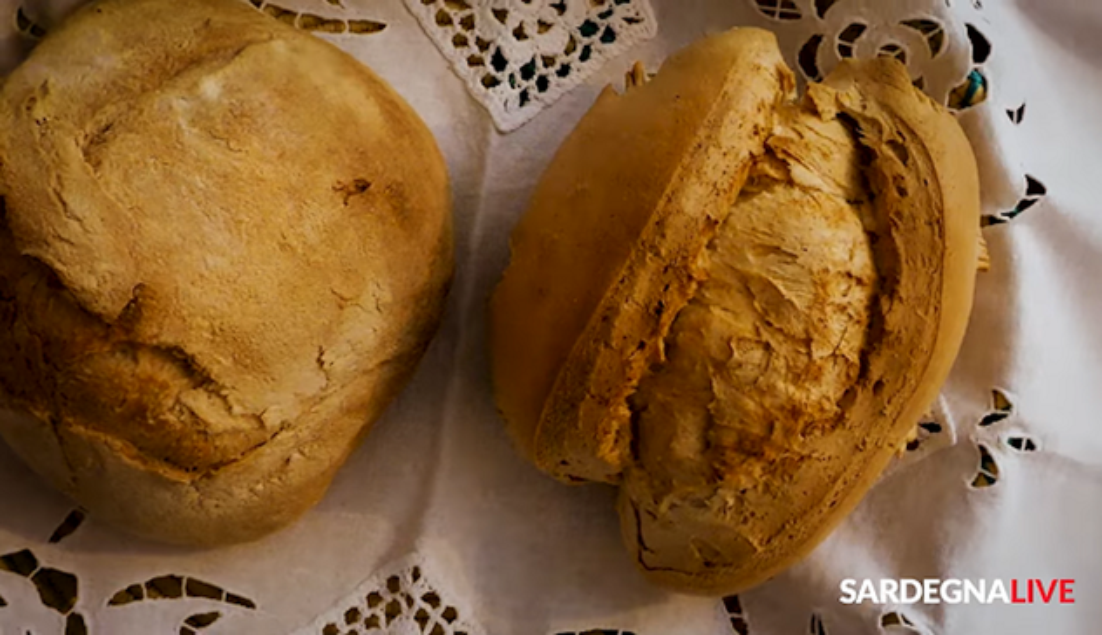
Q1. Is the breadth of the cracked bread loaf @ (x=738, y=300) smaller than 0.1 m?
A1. no

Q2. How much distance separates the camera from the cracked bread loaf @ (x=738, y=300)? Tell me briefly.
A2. Close to 0.574 m.

